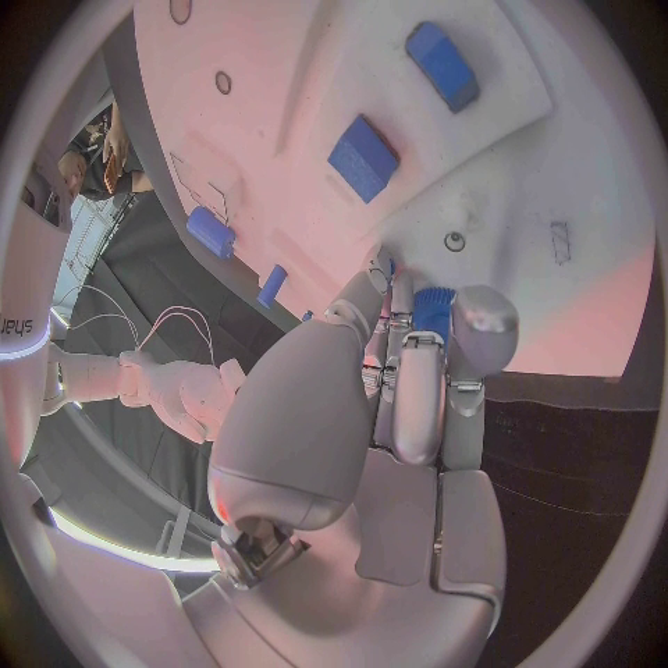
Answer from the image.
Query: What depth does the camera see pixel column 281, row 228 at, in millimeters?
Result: Somewhere near 153 millimeters.
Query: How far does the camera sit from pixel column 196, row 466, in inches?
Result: Around 34.6 inches.
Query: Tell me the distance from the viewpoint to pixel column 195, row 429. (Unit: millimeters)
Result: The camera is 247 millimeters from pixel column 195, row 429.
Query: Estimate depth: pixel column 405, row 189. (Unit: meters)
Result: Roughly 0.071 meters from the viewpoint.
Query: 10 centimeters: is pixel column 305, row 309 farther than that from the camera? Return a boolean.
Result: true
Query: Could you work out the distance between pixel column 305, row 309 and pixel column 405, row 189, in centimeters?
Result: It's about 20.4 centimeters.
